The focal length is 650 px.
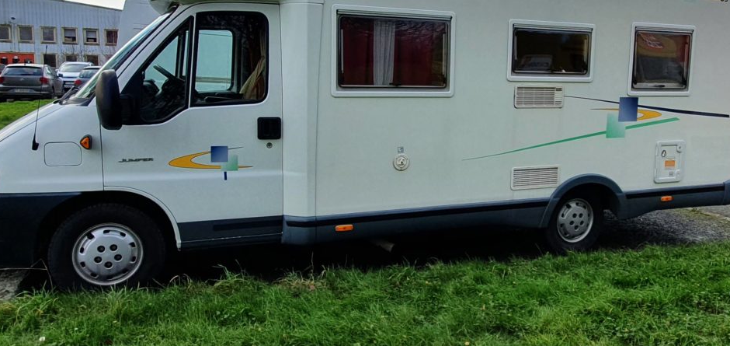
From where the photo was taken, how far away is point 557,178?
529 centimetres

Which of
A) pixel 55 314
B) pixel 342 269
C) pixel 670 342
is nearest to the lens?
pixel 670 342

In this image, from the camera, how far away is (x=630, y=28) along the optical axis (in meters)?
5.22

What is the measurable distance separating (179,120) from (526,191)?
2.74 meters

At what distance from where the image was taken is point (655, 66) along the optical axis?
212 inches

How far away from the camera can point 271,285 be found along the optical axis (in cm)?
454

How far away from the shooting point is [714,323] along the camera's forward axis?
11.9 ft

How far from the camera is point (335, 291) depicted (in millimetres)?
4452

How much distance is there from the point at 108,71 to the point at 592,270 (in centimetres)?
359

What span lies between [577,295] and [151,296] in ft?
8.85

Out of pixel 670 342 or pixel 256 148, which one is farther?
pixel 256 148

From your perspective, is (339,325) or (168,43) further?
(168,43)

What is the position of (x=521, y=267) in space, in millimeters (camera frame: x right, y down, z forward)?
(1193, 706, 4870)

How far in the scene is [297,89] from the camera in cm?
453

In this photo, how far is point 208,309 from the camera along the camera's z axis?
409 centimetres

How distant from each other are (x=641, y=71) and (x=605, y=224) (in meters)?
1.97

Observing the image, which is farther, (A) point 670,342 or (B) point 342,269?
(B) point 342,269

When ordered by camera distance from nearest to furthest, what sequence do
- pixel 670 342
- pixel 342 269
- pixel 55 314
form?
1. pixel 670 342
2. pixel 55 314
3. pixel 342 269

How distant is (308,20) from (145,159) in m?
1.46

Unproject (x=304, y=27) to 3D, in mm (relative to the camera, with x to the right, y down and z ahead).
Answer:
(-401, -1003, 4426)

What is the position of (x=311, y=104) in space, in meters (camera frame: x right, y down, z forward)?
(-0.36, -0.48, 4.52)

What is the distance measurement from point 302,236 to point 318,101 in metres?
0.98

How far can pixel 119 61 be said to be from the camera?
14.9 feet
